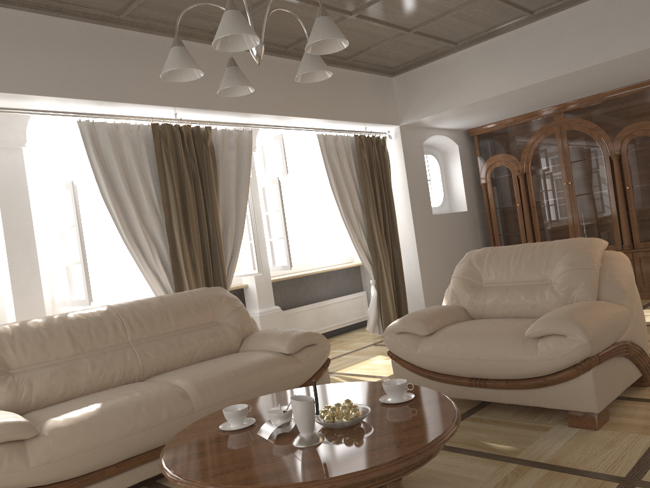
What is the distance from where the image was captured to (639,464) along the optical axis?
7.62ft

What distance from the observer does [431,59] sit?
19.6 ft

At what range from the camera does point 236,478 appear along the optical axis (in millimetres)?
1771

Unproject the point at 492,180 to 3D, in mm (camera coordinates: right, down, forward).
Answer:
(2162, -822, 7249)

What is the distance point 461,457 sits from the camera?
2.65 m

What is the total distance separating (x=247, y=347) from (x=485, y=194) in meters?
4.64

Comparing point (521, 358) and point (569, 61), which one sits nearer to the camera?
point (521, 358)

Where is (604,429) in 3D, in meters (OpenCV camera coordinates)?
(1.36, 0.90, 2.74)

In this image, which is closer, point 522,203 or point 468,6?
point 468,6

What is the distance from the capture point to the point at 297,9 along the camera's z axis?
4333 mm

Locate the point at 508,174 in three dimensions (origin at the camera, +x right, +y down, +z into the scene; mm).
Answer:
(2309, -876, 7099)

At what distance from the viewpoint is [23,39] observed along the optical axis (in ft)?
11.9

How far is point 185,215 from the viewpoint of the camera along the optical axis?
4.46m

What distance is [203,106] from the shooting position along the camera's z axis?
4.57 meters

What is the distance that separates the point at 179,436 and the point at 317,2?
332cm

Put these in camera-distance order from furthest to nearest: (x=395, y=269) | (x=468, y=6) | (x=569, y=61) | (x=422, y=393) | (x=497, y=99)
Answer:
(x=395, y=269), (x=497, y=99), (x=569, y=61), (x=468, y=6), (x=422, y=393)

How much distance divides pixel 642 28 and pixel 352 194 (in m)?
2.97

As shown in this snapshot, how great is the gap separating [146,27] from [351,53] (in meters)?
2.09

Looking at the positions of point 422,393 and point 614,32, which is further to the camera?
point 614,32

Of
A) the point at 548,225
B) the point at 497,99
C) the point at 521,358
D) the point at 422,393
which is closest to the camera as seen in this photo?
the point at 422,393

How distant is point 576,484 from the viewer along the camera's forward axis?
2228mm

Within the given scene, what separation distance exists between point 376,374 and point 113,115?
2804 millimetres

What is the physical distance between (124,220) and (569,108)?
5050 mm
